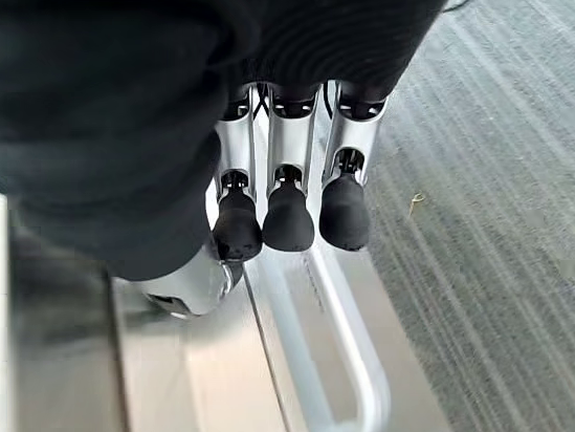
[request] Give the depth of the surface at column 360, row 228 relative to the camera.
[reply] 5 in
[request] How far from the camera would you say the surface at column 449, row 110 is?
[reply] 23 in
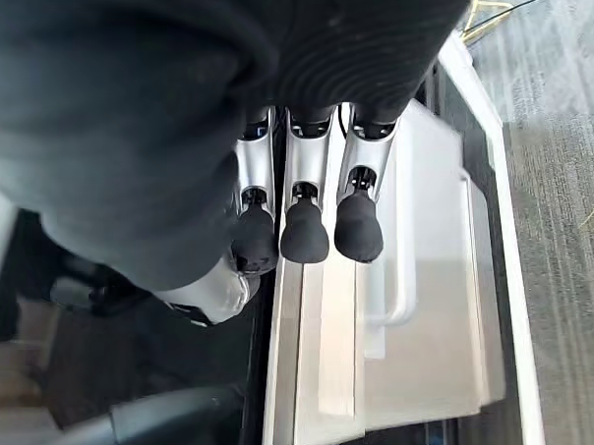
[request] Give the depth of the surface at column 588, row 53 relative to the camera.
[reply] 25 in
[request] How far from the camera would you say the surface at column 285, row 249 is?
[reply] 5 in
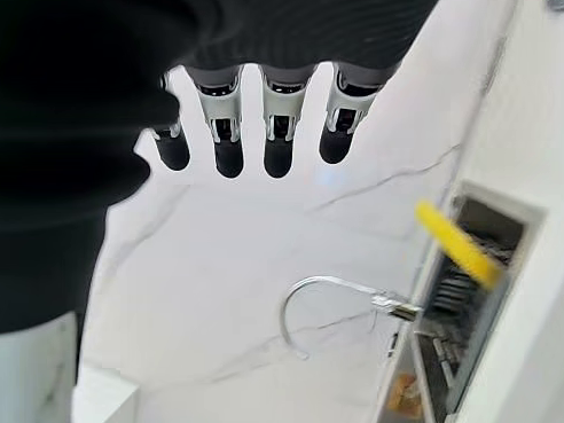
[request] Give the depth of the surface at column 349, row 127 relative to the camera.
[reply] 7 in
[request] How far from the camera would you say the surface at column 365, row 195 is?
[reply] 35 in
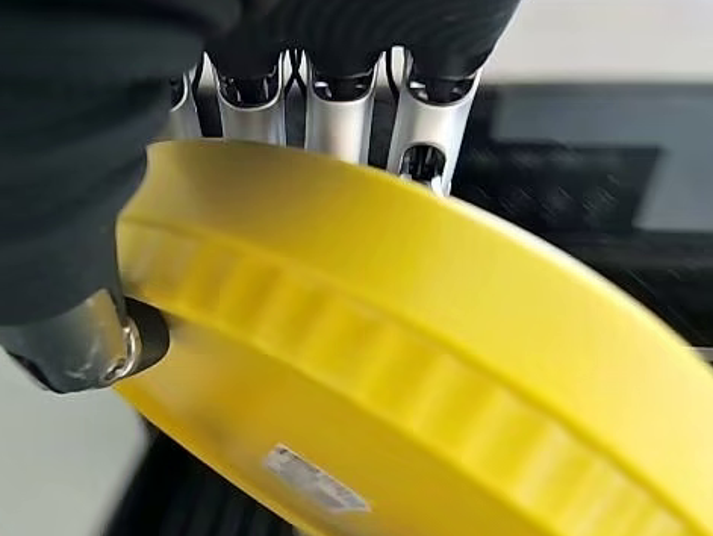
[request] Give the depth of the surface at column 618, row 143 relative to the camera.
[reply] 11 in
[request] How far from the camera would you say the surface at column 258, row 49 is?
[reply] 3 in
